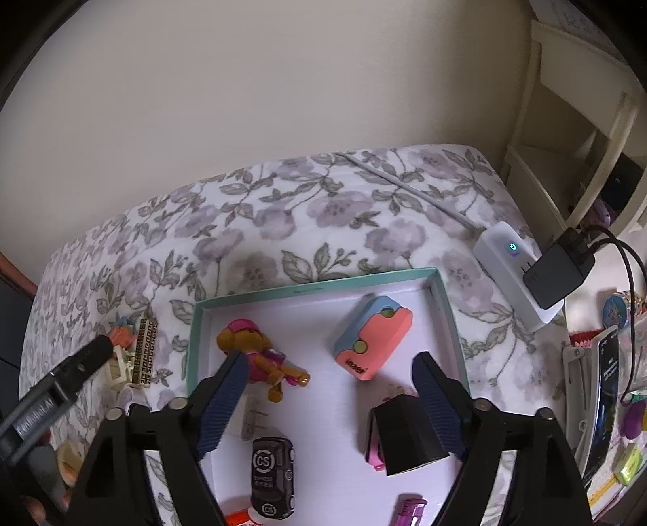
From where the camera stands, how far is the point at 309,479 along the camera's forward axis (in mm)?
159

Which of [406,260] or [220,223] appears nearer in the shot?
[406,260]

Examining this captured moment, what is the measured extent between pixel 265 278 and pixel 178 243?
0.163 m

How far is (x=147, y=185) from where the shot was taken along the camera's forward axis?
1.197 feet

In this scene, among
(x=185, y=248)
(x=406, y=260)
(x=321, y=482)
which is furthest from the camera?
(x=185, y=248)

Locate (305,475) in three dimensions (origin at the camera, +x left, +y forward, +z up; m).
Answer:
(0.019, 0.162, -0.157)

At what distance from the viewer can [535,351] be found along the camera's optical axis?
0.579 ft

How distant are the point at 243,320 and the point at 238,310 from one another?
35mm

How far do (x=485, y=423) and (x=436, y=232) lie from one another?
9.19 inches

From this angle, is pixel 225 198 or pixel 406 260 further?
pixel 225 198

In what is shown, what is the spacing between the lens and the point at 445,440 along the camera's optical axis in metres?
0.067

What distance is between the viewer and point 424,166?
30.8cm

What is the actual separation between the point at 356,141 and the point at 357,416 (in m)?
0.372

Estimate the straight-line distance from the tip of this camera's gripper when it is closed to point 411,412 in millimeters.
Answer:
67

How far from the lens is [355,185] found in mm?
304

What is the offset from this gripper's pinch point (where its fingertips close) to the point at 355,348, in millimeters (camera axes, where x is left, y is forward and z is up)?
(-20, 60, -13)

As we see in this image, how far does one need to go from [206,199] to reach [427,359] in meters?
0.376

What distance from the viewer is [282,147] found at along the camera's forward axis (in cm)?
34.7

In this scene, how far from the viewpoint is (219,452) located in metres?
0.176

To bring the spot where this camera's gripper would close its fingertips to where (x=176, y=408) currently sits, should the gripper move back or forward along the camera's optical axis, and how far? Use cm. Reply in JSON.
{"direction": "back", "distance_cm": 6.5}

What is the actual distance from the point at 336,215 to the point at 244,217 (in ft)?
0.400

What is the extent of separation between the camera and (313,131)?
0.329m

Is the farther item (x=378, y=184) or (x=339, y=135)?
(x=339, y=135)

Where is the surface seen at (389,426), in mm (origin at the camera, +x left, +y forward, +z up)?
(-39, 137, -90)

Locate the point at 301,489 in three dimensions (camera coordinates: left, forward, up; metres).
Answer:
(0.022, 0.155, -0.170)

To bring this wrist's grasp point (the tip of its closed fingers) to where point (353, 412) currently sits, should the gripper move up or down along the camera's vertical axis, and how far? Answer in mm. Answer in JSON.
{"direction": "down", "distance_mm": 66}

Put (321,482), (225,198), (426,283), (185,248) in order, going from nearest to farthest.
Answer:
1. (321,482)
2. (426,283)
3. (185,248)
4. (225,198)
